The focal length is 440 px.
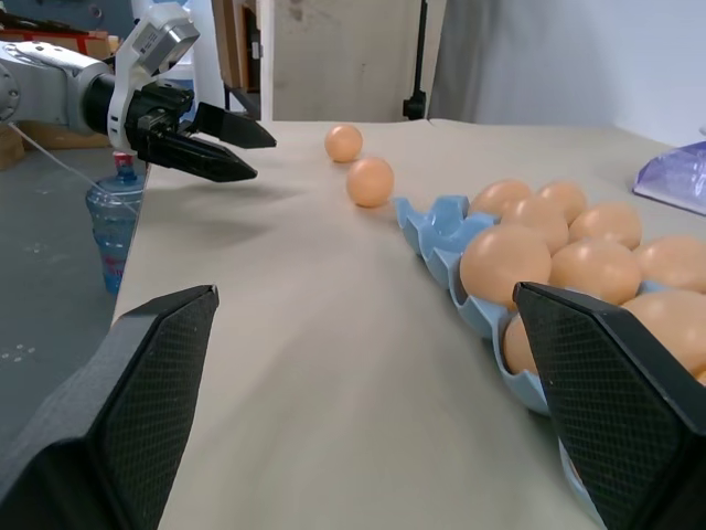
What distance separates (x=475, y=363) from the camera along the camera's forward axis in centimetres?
21.2

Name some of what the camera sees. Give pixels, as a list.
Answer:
- water bottle [113, 211]
- carton [439, 226]

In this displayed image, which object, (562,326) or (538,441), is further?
(538,441)

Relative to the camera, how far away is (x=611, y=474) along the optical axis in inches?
2.68

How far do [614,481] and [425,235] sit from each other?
0.672ft

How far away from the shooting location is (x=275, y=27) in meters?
1.011

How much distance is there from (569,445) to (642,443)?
0.020 m

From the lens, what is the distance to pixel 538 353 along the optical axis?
9.4cm

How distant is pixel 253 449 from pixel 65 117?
1.044 ft

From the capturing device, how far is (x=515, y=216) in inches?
10.58

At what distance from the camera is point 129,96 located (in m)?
0.327

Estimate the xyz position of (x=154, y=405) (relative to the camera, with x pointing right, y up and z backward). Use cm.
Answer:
(-3.0, -2.3, -6.9)

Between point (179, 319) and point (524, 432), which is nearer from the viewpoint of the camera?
point (179, 319)

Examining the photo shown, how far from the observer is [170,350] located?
0.075 meters

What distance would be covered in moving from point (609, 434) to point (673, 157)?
52.7cm

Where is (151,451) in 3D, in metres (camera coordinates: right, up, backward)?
(-0.030, -0.029, -0.067)

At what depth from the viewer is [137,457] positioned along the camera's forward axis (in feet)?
0.205
